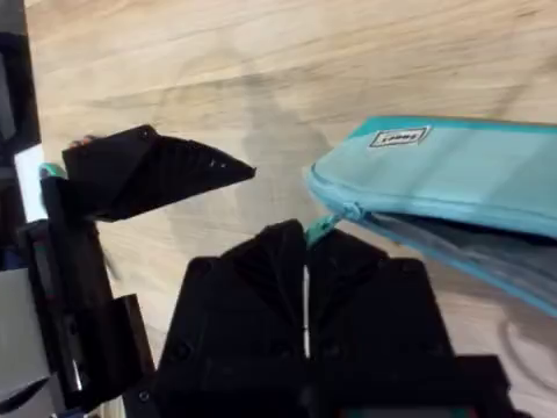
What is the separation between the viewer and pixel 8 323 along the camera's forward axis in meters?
0.207

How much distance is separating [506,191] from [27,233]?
0.236 metres

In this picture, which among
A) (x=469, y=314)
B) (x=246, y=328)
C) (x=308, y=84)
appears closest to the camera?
(x=246, y=328)

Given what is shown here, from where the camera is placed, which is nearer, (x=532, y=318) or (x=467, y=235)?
(x=467, y=235)

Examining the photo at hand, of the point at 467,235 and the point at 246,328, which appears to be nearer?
the point at 246,328

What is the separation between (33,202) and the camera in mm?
756

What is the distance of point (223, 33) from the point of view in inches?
15.31

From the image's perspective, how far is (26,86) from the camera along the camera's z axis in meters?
1.277

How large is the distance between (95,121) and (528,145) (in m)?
0.492

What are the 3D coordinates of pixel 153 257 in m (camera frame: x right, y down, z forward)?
(-0.145, 0.056, 0.507)

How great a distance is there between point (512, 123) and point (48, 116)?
599mm

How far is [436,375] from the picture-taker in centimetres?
10.0

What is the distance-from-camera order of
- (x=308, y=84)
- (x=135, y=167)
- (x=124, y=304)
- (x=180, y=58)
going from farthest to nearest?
(x=180, y=58)
(x=308, y=84)
(x=124, y=304)
(x=135, y=167)

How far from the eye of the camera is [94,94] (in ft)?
1.755

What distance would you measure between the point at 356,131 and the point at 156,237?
0.299 metres

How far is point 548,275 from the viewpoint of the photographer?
18.7 centimetres

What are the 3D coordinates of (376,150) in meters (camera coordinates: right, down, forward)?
(0.059, -0.036, 0.253)

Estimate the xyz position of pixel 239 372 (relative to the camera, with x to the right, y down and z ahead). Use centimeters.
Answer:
(-0.9, 3.9, 10.2)

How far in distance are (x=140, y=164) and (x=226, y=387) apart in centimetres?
17.4

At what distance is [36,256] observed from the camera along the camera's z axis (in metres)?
0.225

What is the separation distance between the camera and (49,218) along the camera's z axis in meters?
0.226

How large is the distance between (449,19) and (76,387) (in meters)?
0.304

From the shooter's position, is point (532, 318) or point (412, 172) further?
point (532, 318)
